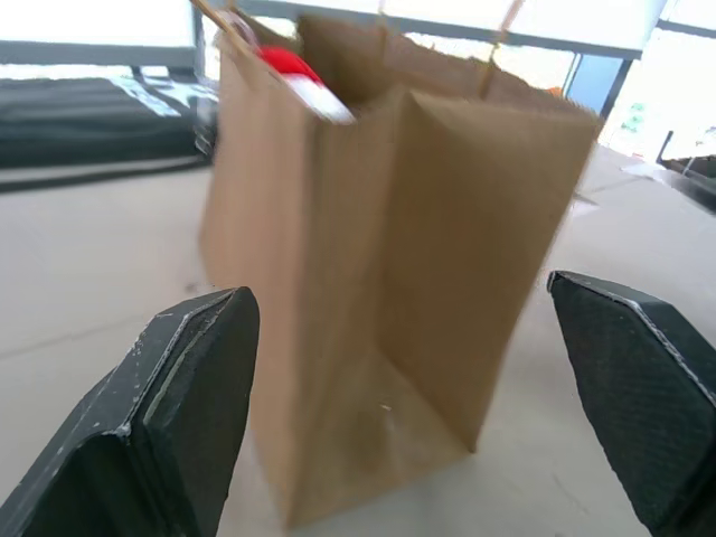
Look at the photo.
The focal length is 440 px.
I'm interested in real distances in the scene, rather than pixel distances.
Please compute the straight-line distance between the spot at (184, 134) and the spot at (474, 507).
Approx. 38.7 cm.
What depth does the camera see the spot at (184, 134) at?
Approx. 41.4 cm.
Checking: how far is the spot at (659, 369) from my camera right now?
Approx. 6.5 cm.
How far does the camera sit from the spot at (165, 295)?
Approx. 25.6 cm.
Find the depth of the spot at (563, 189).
Approx. 13.7 cm.
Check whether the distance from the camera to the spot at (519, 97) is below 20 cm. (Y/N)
Y.
